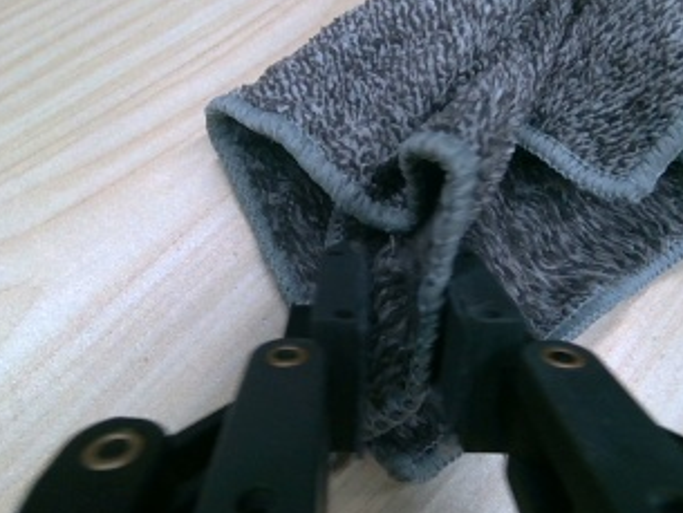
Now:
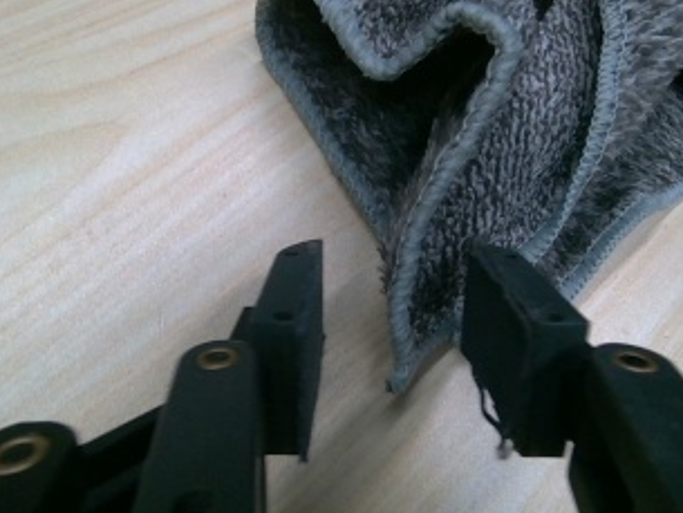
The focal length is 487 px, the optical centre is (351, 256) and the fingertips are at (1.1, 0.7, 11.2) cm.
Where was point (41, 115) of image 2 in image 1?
out of view
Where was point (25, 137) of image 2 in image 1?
out of view
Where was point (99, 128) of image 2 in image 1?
[10, 293]
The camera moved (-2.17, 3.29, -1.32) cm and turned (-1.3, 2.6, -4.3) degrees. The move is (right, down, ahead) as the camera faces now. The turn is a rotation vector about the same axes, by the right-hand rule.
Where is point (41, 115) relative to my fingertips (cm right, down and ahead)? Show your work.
Match in image 1: out of view, so can't triangulate
Depth by eye: about 12.3 cm
Right of the camera = (x - centre x) * depth / focal length = (41 - 351) * 12.3 / 487 = -7.8 cm
Down from the camera = (y - centre y) * depth / focal length = (115 - 256) * 12.3 / 487 = -3.6 cm
Offset = (right, down, depth) - fingertips = (-7.8, -3.6, 12.3) - (1.1, 0.7, 11.2) = (-8.9, -4.3, 1.1) cm
Between the fingers? no
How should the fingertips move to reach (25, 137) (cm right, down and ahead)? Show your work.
Match in image 1: out of view, so can't triangulate
Depth by eye: about 12.0 cm
Right of the camera = (x - centre x) * depth / focal length = (25 - 351) * 12.0 / 487 = -8.0 cm
Down from the camera = (y - centre y) * depth / focal length = (137 - 256) * 12.0 / 487 = -2.9 cm
Offset = (right, down, depth) - fingertips = (-8.0, -2.9, 12.0) - (1.1, 0.7, 11.2) = (-9.1, -3.6, 0.8) cm
Between the fingers? no
